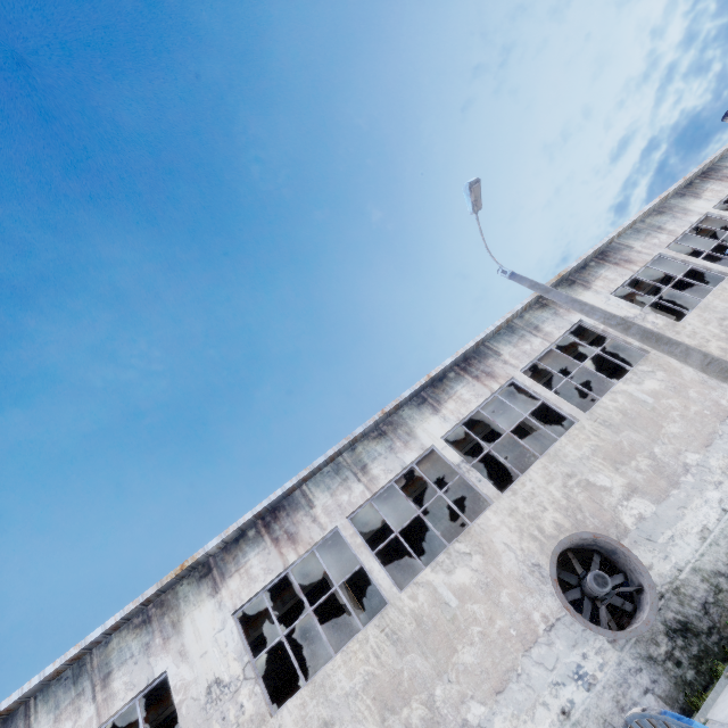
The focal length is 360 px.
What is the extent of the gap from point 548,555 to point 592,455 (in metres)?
3.43

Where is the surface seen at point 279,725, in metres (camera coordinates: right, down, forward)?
(-2.01, 8.57, 8.63)

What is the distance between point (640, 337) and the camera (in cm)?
838

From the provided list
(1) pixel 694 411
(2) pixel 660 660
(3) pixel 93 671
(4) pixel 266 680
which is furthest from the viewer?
(4) pixel 266 680

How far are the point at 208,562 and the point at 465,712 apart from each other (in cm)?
802

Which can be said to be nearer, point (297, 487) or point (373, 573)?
point (373, 573)

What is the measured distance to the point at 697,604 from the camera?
8.54m

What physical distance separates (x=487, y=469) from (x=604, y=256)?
1441 centimetres

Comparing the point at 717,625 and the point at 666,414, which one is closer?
the point at 717,625

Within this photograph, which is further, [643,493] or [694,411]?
[694,411]

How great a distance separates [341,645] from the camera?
21875mm

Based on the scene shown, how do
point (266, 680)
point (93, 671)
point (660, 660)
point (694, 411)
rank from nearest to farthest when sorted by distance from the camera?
point (660, 660), point (93, 671), point (694, 411), point (266, 680)

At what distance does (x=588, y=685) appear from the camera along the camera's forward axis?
26.4 ft

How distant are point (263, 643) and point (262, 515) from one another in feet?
37.4

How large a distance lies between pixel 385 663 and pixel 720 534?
9.13 meters

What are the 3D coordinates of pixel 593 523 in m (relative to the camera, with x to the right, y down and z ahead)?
(6.31, 4.40, 10.02)

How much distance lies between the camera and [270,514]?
1203cm

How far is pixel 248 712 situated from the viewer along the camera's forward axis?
8898 mm

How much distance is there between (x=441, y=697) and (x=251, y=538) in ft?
21.8

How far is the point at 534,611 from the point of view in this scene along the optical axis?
9.05 metres

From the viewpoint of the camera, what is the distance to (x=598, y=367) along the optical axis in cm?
2994

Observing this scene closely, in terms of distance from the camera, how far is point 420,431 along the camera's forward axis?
42.3ft

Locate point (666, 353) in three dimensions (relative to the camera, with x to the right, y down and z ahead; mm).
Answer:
(6722, -241, 8102)
